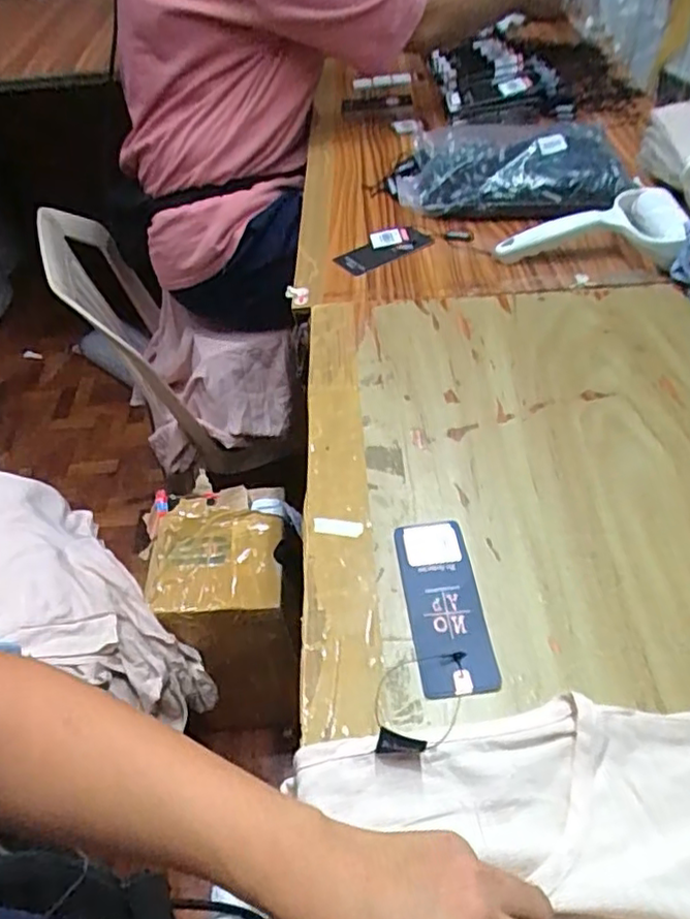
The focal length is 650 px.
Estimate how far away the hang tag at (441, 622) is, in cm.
41.1
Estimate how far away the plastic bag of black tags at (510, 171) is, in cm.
75.1
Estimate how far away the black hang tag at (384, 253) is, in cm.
72.7
